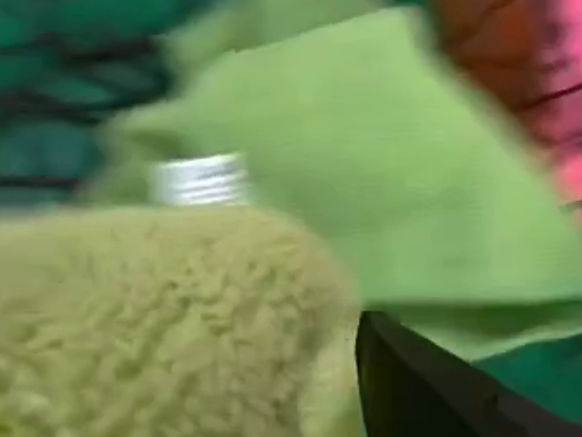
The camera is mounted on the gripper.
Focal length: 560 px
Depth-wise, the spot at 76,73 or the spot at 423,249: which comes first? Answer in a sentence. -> Comparing how far the spot at 76,73 and the spot at 423,249 are from the camera, the nearer is the spot at 423,249.
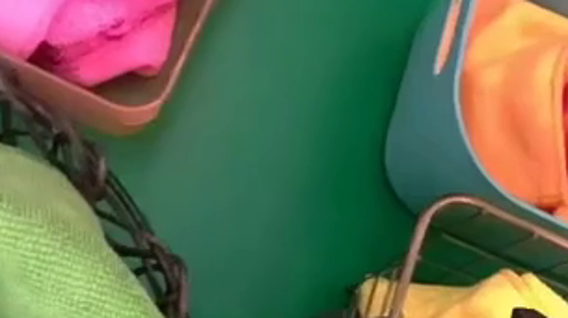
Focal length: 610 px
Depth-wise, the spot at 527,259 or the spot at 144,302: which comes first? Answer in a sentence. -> Comparing how far the spot at 527,259 and the spot at 144,302 are from the camera, the nearer is the spot at 144,302.
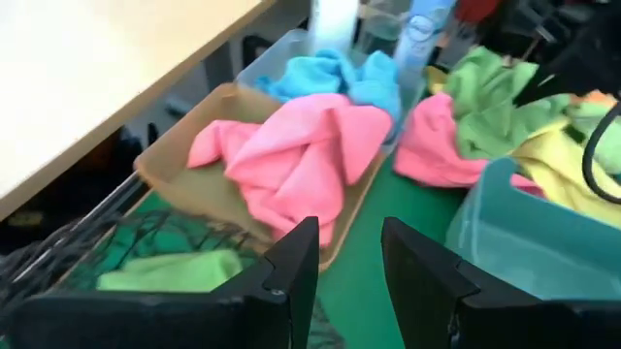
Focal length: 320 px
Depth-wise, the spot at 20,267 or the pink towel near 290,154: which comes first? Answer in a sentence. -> Comparing how far the spot at 20,267 and the pink towel near 290,154 are from the camera, the nearer is the spot at 20,267.
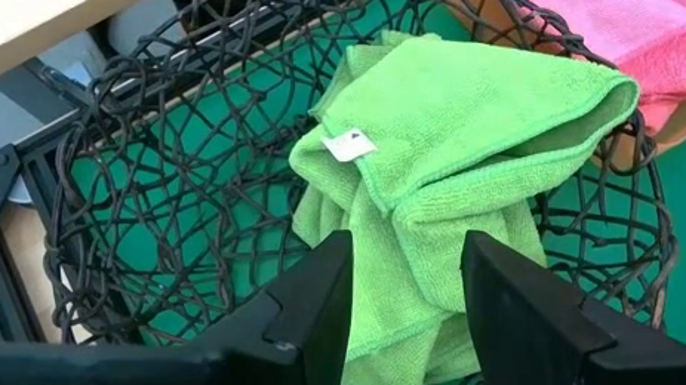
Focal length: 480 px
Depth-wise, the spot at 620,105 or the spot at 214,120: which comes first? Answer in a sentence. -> Comparing how far the spot at 620,105 and the spot at 214,120 are from the camera, the nearer is the spot at 620,105.
